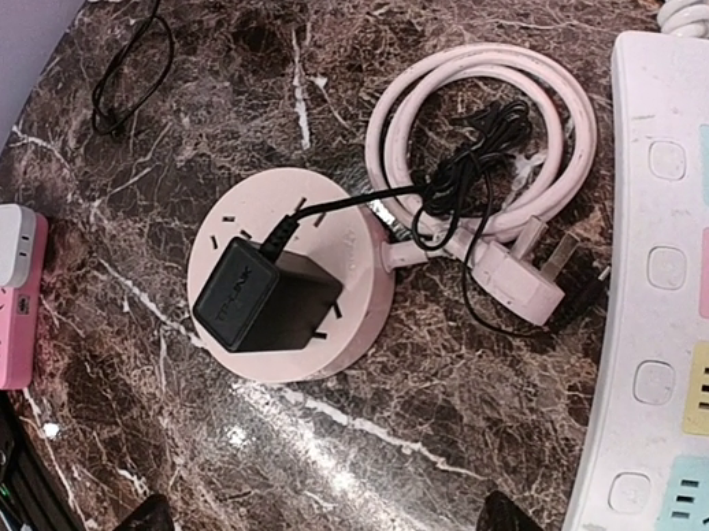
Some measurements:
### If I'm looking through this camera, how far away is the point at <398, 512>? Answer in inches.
7.8 in.

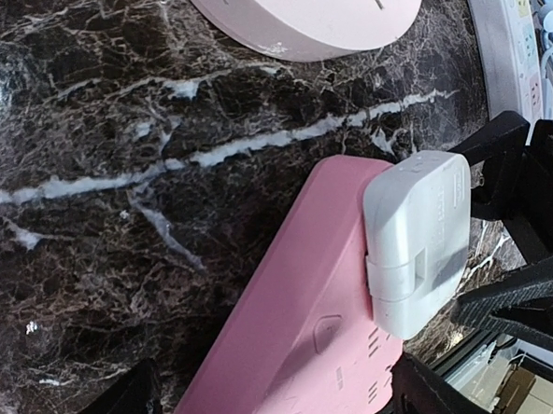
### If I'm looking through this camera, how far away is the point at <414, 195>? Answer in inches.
3.5 in.

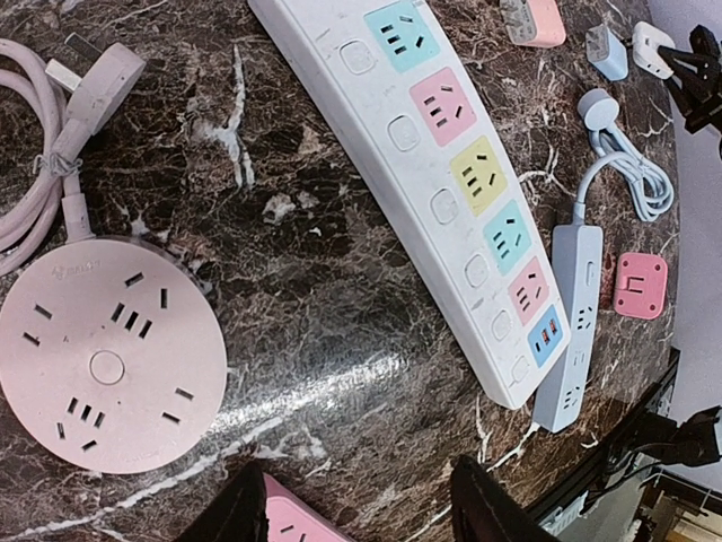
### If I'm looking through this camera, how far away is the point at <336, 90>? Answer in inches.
6.1 in.

